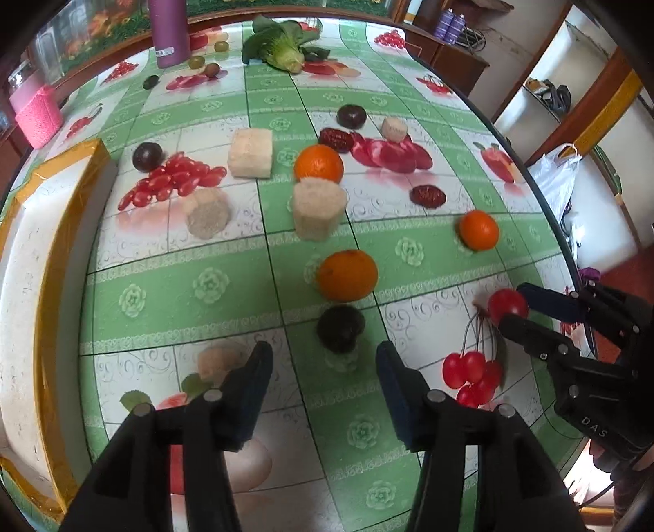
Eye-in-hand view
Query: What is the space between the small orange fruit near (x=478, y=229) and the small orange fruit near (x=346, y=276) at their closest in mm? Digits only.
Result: 91
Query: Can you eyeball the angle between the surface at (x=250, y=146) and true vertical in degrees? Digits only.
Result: 64
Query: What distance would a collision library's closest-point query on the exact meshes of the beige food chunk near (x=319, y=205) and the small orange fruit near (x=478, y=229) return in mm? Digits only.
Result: 98
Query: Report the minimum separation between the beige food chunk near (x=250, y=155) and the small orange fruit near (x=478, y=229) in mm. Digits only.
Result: 145
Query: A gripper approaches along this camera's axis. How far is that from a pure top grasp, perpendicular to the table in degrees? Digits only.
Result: 25
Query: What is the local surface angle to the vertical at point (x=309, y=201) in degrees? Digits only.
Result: 85
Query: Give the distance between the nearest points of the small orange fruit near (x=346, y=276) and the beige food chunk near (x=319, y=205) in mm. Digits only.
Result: 17
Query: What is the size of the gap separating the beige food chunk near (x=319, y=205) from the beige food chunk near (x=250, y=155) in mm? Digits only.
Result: 30
